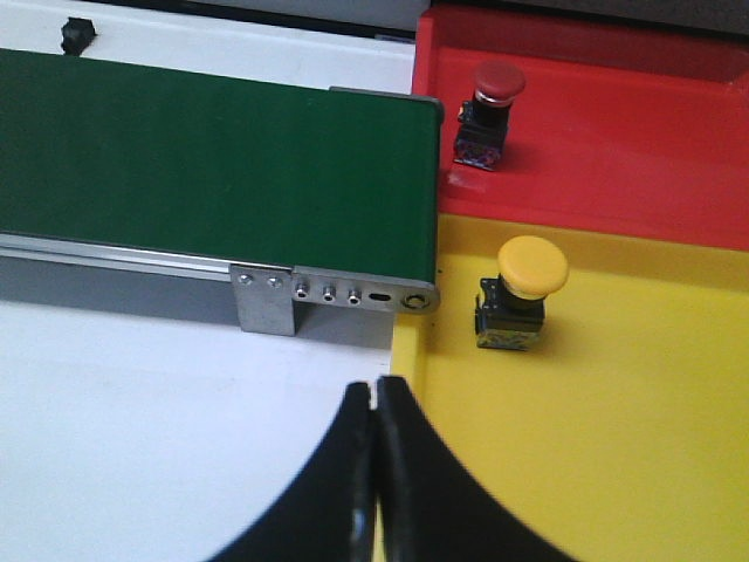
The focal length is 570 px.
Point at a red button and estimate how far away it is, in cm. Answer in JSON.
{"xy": [500, 81], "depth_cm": 40.1}
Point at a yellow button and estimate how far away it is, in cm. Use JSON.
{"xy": [534, 268], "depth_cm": 30.7}
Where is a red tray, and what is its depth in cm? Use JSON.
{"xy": [627, 139], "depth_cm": 48.9}
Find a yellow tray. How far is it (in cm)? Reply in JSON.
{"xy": [606, 432], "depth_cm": 33.5}
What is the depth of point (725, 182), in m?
0.467
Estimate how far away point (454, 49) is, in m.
0.546
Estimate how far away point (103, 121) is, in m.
0.358
